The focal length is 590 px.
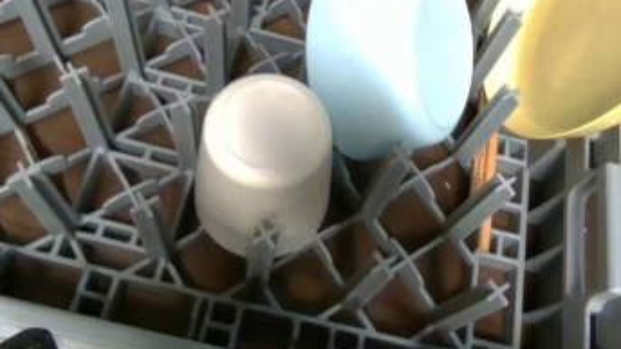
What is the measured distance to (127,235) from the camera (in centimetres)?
33.6

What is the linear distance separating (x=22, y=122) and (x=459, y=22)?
0.850 feet

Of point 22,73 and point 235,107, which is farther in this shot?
point 22,73

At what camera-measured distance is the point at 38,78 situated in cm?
37.4

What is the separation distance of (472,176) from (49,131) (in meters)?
0.263

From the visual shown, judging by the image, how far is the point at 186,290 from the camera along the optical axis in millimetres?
325

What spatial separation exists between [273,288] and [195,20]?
18.6 centimetres

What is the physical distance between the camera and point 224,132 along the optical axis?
259 millimetres

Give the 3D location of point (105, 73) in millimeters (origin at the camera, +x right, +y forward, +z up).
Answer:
(-131, 380, 65)

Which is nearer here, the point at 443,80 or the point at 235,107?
the point at 235,107

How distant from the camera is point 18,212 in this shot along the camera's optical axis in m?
0.343

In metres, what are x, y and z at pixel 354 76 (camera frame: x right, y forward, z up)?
(0.022, 0.284, 0.048)

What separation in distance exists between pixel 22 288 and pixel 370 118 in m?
0.208

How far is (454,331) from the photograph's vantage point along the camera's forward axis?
33.7 cm

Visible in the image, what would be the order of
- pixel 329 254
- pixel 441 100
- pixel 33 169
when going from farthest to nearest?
pixel 329 254 > pixel 441 100 > pixel 33 169

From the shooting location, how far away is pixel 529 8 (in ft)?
1.252

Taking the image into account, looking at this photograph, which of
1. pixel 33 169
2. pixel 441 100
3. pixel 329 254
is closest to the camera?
pixel 33 169

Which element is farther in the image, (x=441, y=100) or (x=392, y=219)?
(x=392, y=219)

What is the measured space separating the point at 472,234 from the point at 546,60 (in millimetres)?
119

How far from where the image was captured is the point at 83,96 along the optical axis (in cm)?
28.9

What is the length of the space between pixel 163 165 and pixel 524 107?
22.0 cm

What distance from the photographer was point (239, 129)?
26.0 cm

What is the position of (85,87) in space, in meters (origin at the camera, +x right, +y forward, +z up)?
(-0.110, 0.290, 0.043)
